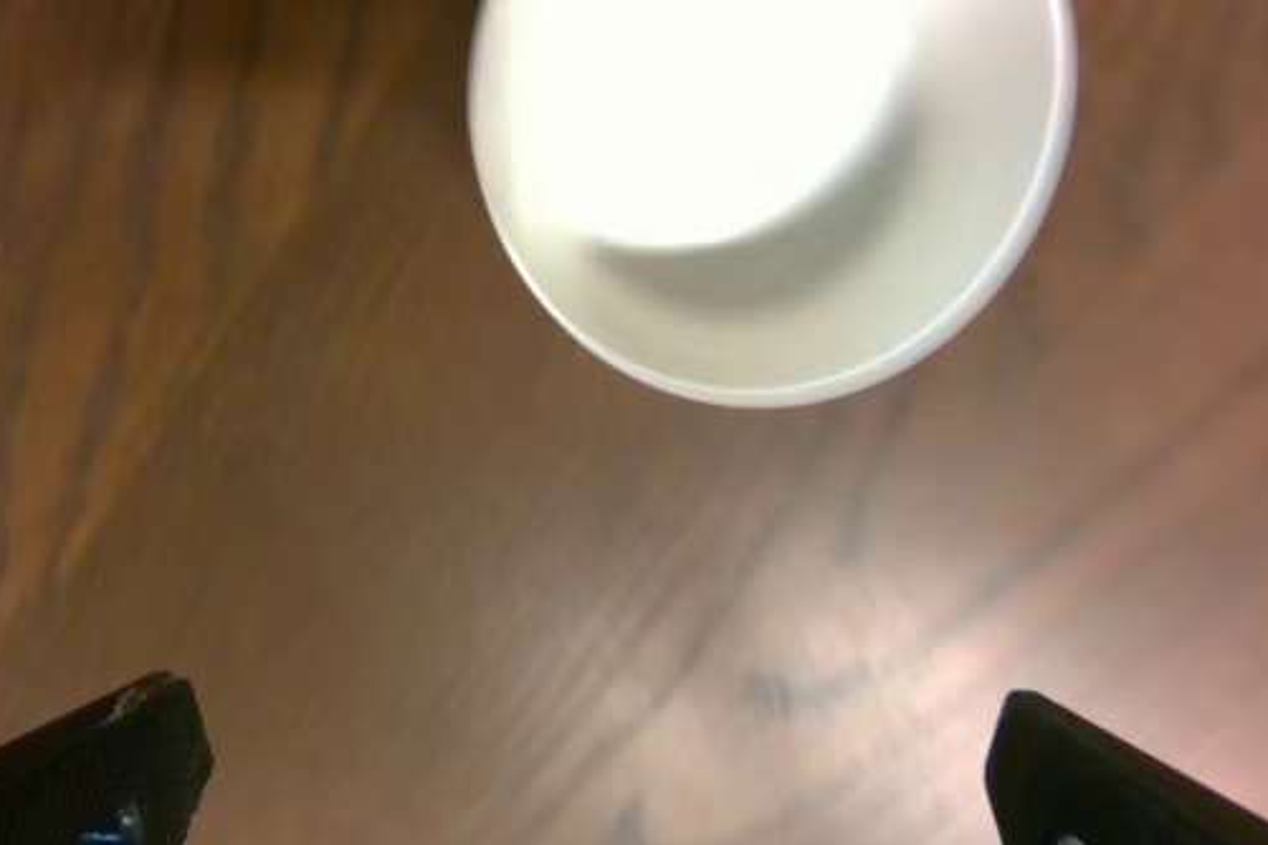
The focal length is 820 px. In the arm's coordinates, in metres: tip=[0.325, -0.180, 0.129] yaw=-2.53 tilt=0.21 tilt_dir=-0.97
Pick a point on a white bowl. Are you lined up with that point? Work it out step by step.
White bowl: pixel (770, 304)
Where the gripper would land: (586, 467)
Offset right in the picture ≈ 0.047 m
Offset up in the picture ≈ 0.046 m
Picture right, in the arm's axes = (cos(yaw), sin(yaw)) = (cos(-2.53), sin(-2.53)) = (-0.819, -0.574)
Picture up, in the arm's axes = (-sin(yaw), cos(yaw)) = (0.574, -0.819)
Move = offset right × picture right + offset up × picture up = 0.047 × (-0.819, -0.574) + 0.046 × (0.574, -0.819) = (-0.012, -0.065) m
Target = tip + move = (0.325, -0.180) + (-0.012, -0.065) = (0.313, -0.245) m
Length of the move = √((-0.012)² + (-0.065)²) = 0.066 m
Lined up (within 0.02 m)? 0.066 ≥ 0.02, so no
